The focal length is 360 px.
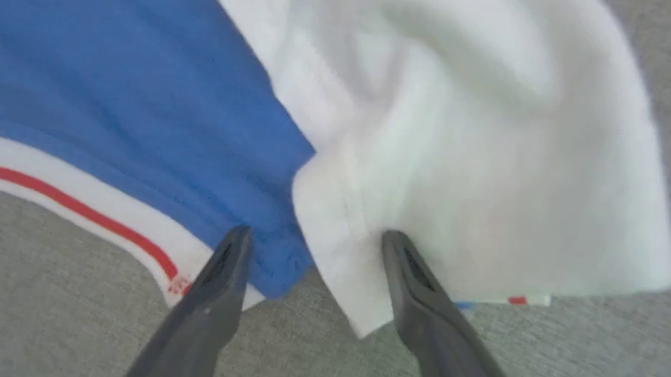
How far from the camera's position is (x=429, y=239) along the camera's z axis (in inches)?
3.91

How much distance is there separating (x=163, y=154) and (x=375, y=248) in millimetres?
68

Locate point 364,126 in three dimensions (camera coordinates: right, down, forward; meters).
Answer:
(0.007, -0.016, 0.095)

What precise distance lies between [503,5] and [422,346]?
8.0 centimetres

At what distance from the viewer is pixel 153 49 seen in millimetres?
106

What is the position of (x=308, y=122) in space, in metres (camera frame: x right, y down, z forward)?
(-0.007, -0.018, 0.102)

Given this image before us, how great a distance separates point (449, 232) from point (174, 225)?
78mm

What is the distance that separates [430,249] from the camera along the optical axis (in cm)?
10.0

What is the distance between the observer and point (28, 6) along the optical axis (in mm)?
107

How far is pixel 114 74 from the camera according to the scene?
106 millimetres

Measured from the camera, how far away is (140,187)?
0.346 feet

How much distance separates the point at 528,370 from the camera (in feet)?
0.339

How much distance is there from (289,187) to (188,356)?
5.2cm

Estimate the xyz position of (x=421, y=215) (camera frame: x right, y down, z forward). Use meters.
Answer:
(0.023, 0.007, 0.098)

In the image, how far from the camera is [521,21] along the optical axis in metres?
0.091

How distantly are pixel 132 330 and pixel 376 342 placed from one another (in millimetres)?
75

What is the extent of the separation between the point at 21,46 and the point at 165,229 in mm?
75

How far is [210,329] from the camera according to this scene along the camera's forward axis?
0.234 ft
